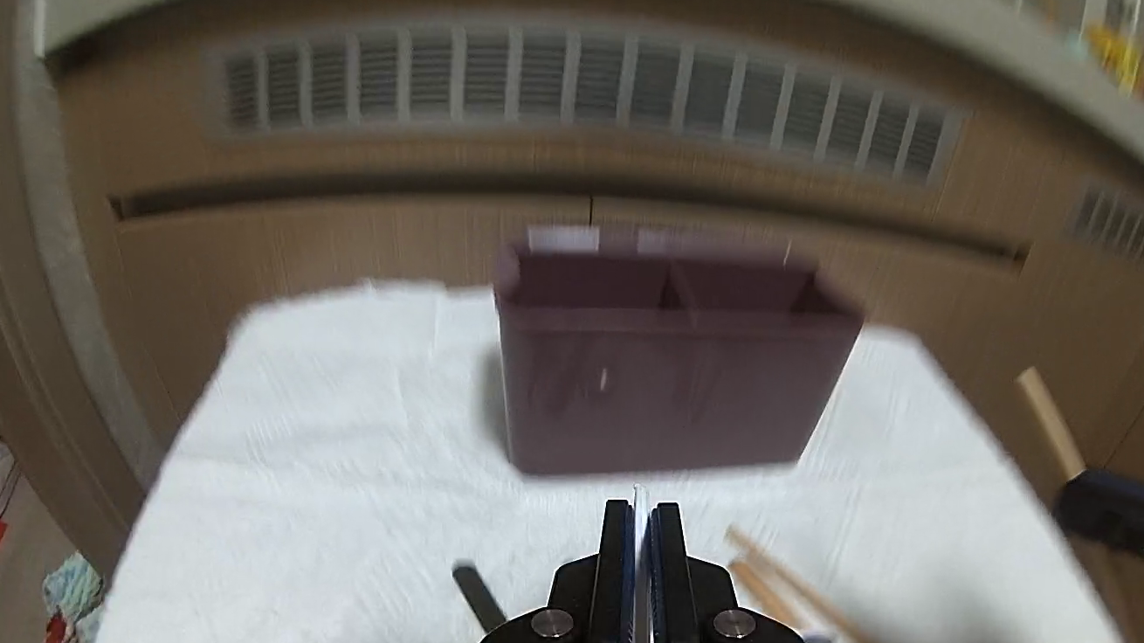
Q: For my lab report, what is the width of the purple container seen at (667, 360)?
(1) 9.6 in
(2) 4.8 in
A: (2) 4.8 in
